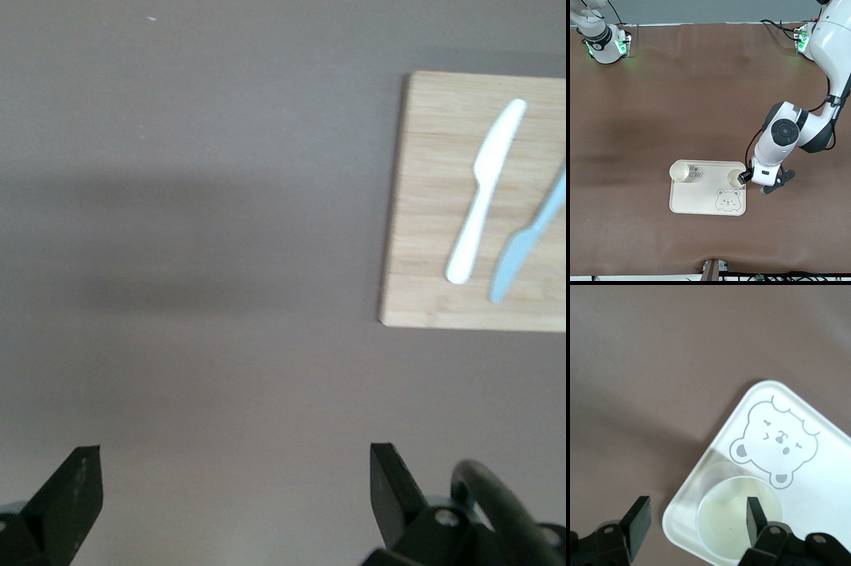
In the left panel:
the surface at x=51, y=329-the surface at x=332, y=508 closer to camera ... The surface at x=51, y=329
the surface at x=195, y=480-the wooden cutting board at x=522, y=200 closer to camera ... The wooden cutting board at x=522, y=200
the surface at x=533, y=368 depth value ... 0.500 m
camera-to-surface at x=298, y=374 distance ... 0.481 m
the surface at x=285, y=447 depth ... 0.503 m
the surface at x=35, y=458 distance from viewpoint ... 0.483 m
